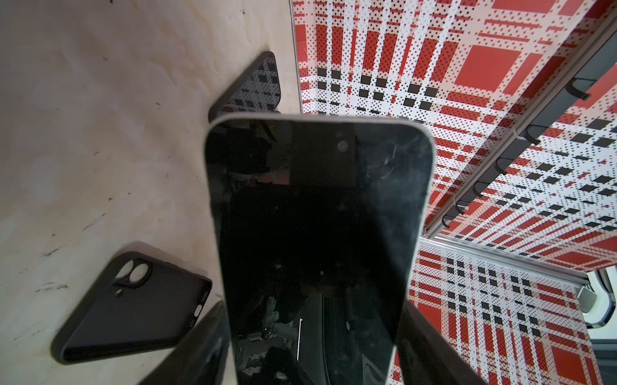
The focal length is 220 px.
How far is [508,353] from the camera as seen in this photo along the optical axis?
636 millimetres

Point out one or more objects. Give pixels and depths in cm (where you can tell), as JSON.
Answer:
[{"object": "phone", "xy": [317, 217]}, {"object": "table", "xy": [100, 133], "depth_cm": 14.3}]

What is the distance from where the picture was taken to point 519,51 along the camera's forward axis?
34.5 centimetres

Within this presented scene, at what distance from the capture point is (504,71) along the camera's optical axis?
37.1 cm

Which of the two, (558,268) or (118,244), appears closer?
(118,244)

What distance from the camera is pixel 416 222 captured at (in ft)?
0.223

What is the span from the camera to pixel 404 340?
0.078 metres

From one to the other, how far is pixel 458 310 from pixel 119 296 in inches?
33.94

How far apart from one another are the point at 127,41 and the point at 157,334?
25.5 centimetres

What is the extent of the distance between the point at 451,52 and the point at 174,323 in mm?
561

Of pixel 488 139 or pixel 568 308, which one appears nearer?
pixel 488 139

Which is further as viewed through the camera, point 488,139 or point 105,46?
point 488,139

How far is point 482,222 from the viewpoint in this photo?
67.3 centimetres

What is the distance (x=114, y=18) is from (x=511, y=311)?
1050 millimetres

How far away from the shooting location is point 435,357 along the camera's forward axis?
0.210 ft

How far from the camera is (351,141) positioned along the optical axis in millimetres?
61

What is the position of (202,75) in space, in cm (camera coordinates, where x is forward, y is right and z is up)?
(21.1, -10.8, 10.4)

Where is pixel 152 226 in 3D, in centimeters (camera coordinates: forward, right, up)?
(19.8, -14.7, -3.2)
